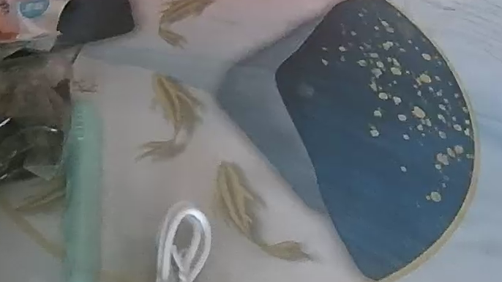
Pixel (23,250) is 0.0 inches above the tabletop.
